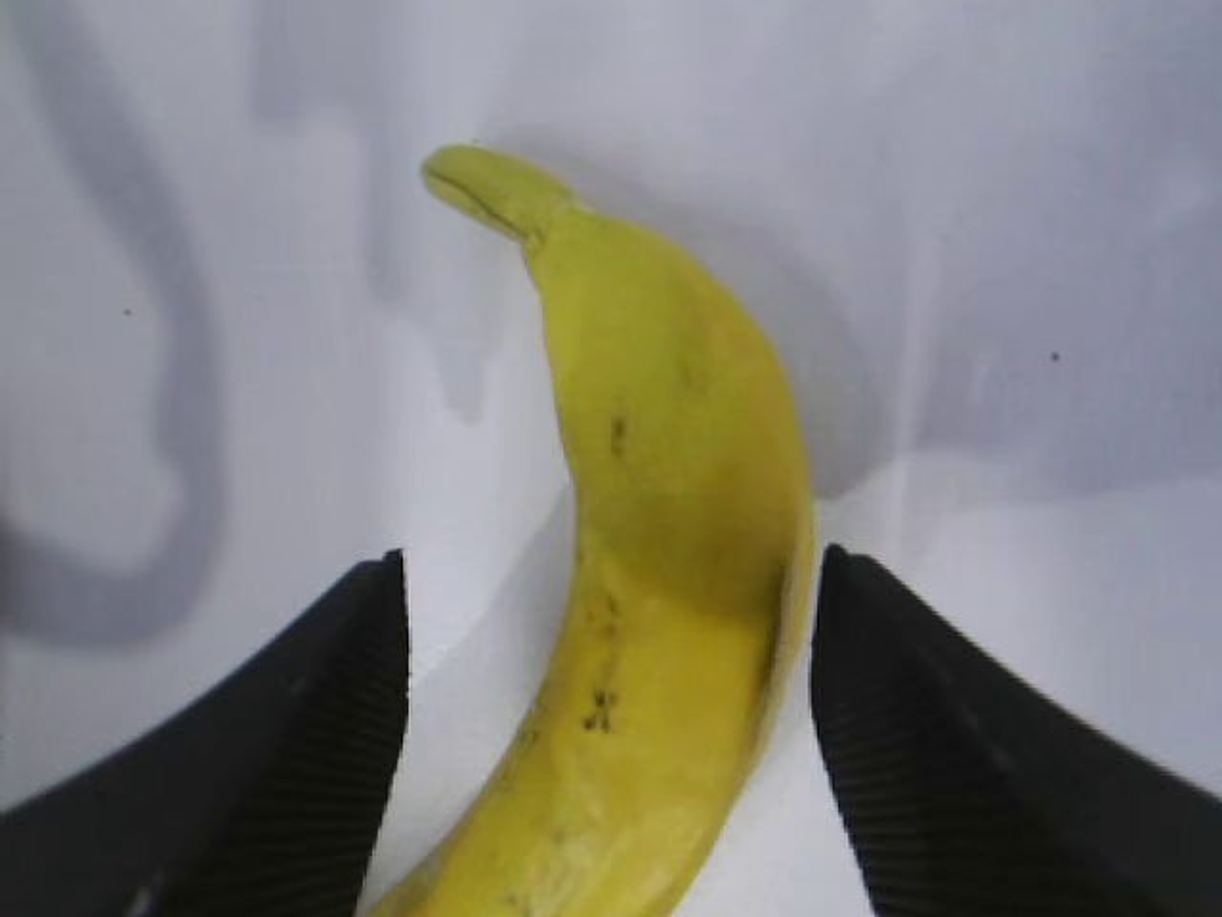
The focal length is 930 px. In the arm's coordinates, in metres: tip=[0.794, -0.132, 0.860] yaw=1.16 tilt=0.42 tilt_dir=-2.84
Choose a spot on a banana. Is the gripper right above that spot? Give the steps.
Banana: pixel (596, 820)
Spot straight below the gripper: (613, 612)
Error right in the image: about -0.001 m
Error up in the image: about -0.028 m
Image right, in the arm's axes = (cos(yaw), sin(yaw)) = (cos(1.16), sin(1.16)) = (0.399, 0.917)
Image up, in the arm's axes = (-sin(yaw), cos(yaw)) = (-0.917, 0.399)
Move = error right * image right + error up * image up = -0.001 * (0.399, 0.917) + (-0.028) * (-0.917, 0.399) = (0.025, -0.012) m
Goal = tip + move = (0.794, -0.132) + (0.025, -0.012) = (0.819, -0.144) m
Distance to move = sqrt(0.025^2 + (-0.012)^2) = 0.028 m
Lined up (within 0.02 m)? 0.028 >= 0.02, so no
